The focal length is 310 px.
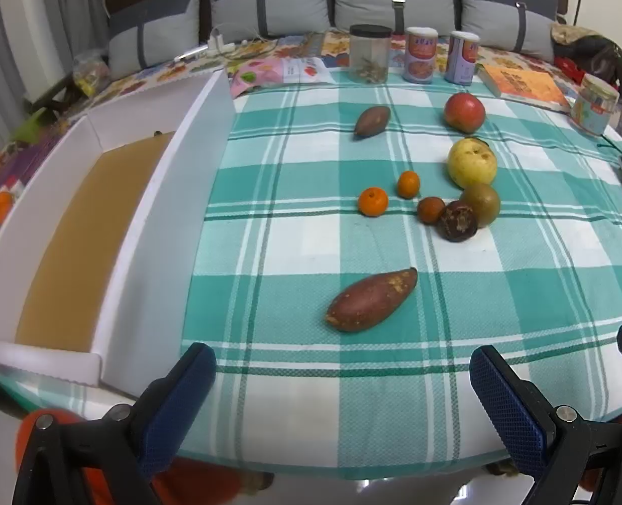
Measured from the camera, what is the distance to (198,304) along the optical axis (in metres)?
0.29

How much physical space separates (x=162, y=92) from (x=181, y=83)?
0.04m

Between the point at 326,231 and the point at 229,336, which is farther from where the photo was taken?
the point at 326,231

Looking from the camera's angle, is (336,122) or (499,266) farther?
(336,122)

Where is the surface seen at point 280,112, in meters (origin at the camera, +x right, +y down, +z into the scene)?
(-0.058, -0.244, 0.503)

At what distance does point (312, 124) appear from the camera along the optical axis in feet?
1.52

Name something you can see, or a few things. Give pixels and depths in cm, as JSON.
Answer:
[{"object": "white tray", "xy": [154, 238], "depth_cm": 23.7}, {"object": "smaller sweet potato", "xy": [373, 121], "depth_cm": 40.9}, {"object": "small reddish-brown fruit", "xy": [430, 210], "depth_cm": 30.1}, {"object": "red apple", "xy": [464, 112], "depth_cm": 38.9}, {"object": "book", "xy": [526, 87], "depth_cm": 50.1}, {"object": "large sweet potato", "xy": [371, 299], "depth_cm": 23.6}]

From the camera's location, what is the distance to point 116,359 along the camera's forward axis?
0.16m

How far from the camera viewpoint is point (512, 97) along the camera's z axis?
492 millimetres

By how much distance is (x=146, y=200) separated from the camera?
0.782 feet

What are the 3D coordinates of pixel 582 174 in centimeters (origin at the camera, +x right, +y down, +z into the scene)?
(43.7, -13.3, 35.1)

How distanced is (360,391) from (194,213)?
25.1 centimetres

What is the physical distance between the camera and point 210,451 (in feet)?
0.68

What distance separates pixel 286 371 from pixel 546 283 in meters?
0.27

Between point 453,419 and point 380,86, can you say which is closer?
point 453,419

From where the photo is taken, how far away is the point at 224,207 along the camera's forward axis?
0.37 meters

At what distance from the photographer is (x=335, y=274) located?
11.50 inches

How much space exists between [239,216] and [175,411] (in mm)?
294
